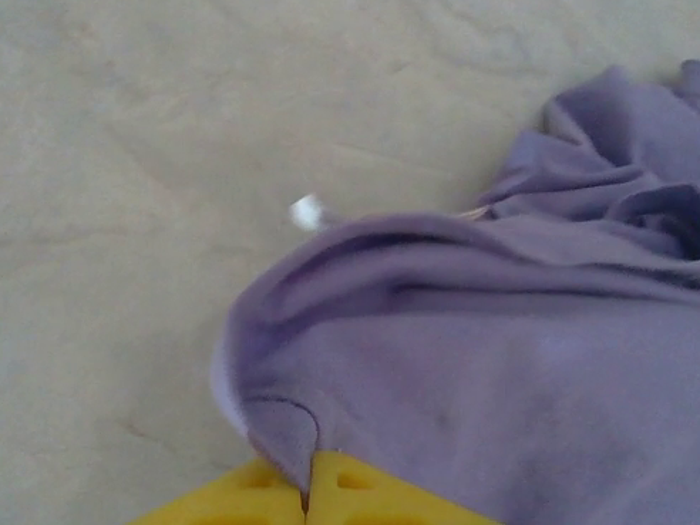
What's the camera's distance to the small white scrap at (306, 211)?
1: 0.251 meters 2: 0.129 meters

1

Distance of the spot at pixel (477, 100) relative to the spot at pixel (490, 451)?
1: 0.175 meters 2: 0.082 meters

1

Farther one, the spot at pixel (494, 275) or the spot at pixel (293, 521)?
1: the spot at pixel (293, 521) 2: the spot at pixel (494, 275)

2

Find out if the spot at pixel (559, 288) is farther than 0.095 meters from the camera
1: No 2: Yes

2

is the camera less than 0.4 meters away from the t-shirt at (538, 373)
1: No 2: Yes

2

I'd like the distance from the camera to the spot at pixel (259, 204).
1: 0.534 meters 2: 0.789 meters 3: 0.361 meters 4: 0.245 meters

4

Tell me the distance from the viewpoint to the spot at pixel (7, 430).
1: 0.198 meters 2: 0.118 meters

1

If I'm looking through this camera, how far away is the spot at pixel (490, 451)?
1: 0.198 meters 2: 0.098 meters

1

